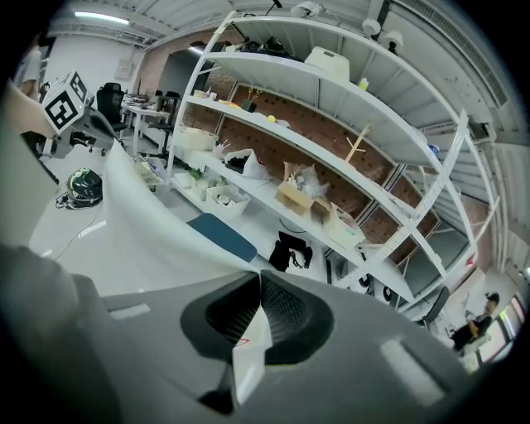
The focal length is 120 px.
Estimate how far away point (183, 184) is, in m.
1.102
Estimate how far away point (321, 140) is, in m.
1.062
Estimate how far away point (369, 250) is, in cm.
77.1
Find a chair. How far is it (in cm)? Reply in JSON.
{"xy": [222, 238], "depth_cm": 63.0}
